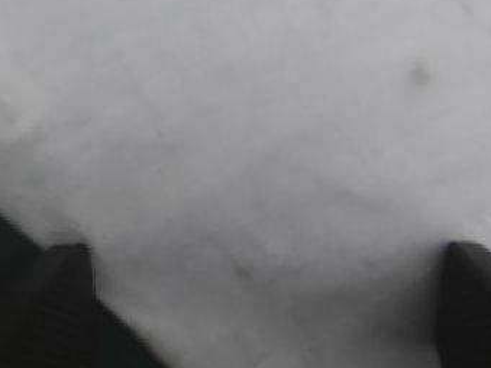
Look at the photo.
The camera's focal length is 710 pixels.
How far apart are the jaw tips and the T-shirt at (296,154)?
1 inch
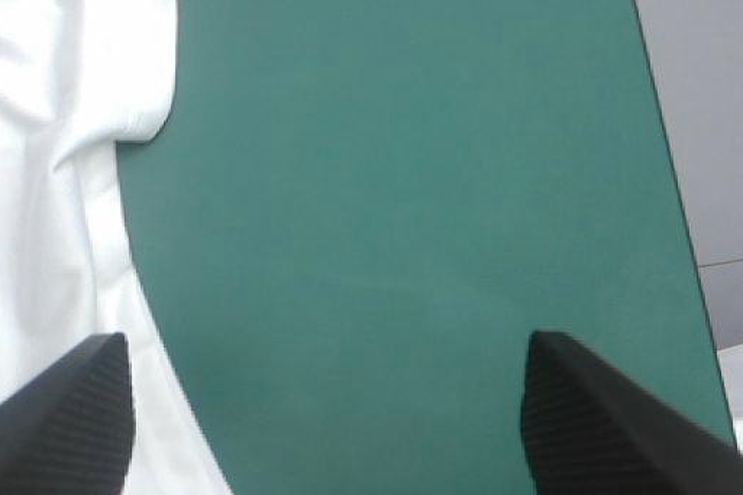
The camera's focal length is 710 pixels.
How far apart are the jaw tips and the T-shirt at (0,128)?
11 inches
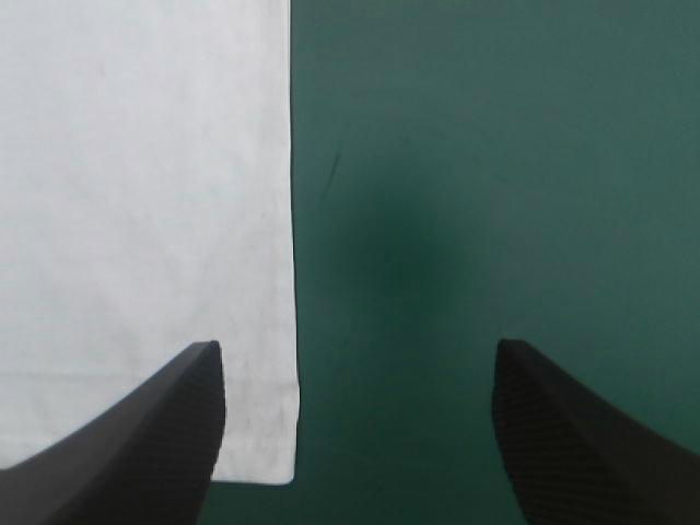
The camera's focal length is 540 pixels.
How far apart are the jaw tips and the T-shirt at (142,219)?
8 inches
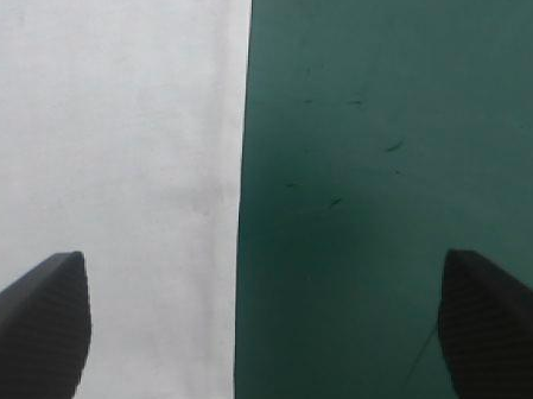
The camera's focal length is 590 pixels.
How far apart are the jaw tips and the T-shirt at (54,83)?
6 inches
